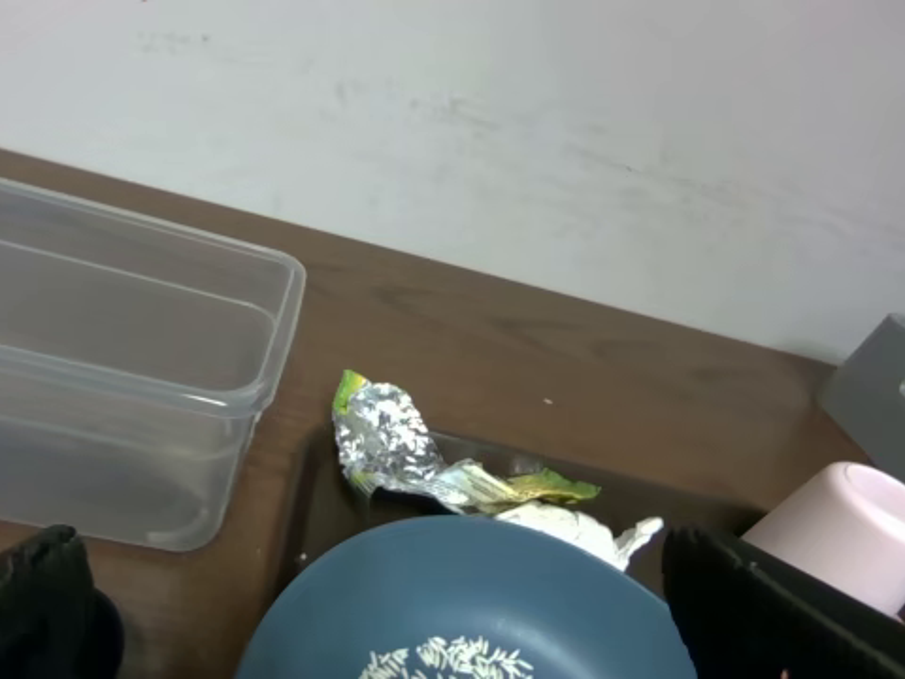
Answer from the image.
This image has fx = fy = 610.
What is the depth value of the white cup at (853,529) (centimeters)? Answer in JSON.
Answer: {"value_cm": 29.3}
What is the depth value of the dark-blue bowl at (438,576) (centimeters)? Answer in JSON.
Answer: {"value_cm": 25.7}
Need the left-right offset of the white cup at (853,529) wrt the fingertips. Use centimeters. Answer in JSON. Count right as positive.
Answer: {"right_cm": 23.2}
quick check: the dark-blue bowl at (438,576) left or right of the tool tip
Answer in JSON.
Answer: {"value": "right"}
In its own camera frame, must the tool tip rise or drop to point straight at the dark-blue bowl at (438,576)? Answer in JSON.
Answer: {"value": "down"}
